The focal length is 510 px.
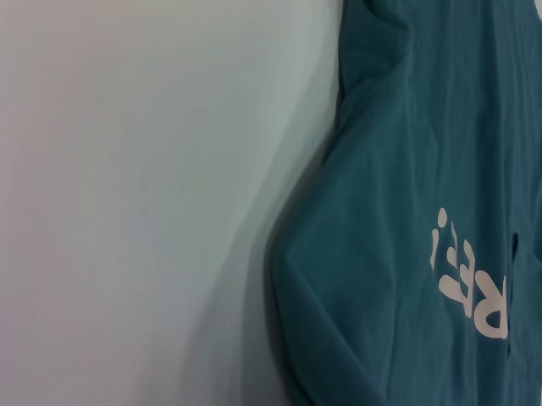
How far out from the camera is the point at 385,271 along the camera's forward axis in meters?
0.241

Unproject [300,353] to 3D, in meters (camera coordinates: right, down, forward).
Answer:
(0.013, 0.056, 0.198)

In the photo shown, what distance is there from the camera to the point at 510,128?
520 mm

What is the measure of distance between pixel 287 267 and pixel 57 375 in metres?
0.090

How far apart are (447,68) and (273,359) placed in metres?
0.282

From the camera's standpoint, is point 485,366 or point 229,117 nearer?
point 229,117

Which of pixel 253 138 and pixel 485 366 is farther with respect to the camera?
pixel 485 366

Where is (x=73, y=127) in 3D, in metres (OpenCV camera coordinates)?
(-0.051, -0.021, 0.139)

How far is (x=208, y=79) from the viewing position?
0.183m

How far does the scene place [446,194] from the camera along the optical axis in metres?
0.365

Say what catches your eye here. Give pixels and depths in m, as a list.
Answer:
- shirt [406,211]: 0.279 m

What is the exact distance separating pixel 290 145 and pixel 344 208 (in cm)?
3.6

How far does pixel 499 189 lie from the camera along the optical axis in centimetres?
43.3

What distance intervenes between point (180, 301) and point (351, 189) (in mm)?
98

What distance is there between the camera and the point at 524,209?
544mm

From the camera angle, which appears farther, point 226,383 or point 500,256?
point 500,256

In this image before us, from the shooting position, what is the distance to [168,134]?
0.166 metres

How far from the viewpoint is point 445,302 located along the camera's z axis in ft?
1.132
